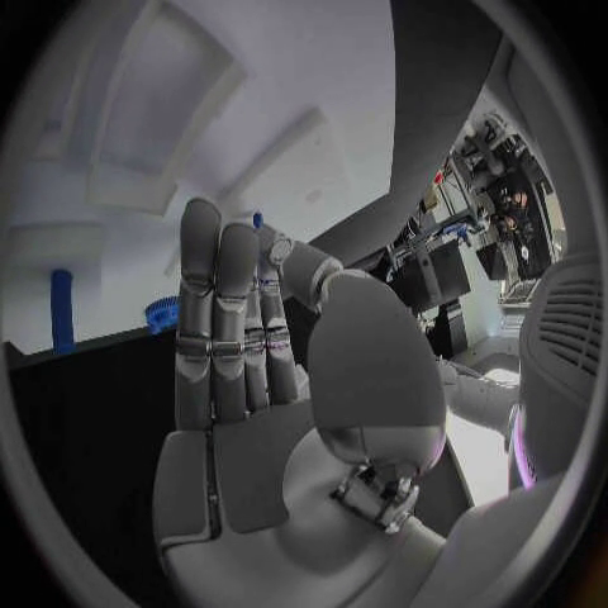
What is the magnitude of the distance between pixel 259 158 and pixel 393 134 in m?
0.11

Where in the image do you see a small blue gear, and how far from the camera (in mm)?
(161,313), 200 mm

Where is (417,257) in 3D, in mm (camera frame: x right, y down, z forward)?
(812, -251, 991)

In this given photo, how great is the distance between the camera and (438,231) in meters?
0.84

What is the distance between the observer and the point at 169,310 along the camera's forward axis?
0.20 meters

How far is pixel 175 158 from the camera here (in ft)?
0.20

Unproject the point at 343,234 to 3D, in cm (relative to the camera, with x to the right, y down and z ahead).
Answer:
(8.3, -10.1, 29.9)

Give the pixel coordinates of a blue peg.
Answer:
(61, 310)

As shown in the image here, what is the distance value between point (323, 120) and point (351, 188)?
90 mm

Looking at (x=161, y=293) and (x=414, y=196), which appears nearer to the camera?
(x=161, y=293)

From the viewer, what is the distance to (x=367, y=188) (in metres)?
0.17

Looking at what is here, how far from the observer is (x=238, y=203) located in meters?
0.11

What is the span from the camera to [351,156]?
0.11 metres

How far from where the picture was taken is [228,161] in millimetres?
80

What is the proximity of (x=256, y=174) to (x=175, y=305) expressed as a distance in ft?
0.62

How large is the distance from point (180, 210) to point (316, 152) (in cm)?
9.7

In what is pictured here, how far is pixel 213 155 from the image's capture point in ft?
0.23

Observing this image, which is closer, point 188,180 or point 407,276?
point 188,180

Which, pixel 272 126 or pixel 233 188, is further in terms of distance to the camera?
pixel 233 188
